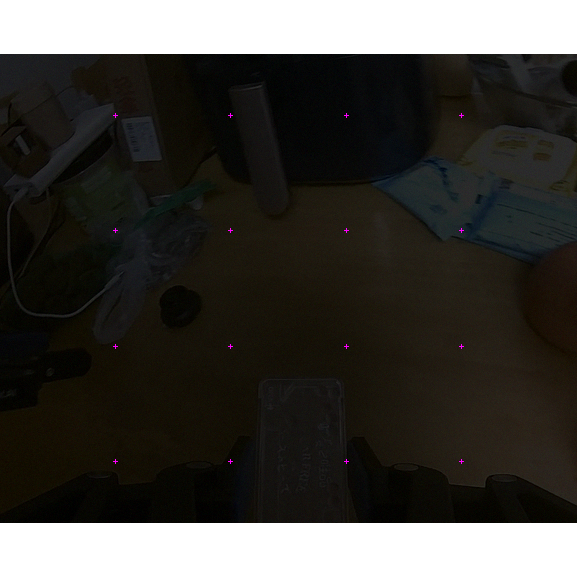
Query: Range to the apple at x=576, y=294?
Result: 25.4 cm.
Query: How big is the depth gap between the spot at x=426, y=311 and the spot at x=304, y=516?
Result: 22.7 cm.
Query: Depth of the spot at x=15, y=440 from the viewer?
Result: 36.9 cm.
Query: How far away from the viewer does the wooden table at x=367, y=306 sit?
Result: 36.7 cm.
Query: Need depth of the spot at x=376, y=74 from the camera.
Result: 38.9 cm.
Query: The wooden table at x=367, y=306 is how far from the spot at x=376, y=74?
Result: 22.1 cm.
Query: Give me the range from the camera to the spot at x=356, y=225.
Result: 43.9 cm.
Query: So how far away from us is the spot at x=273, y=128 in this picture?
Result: 38.8 cm.
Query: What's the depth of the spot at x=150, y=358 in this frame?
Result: 39.1 cm.
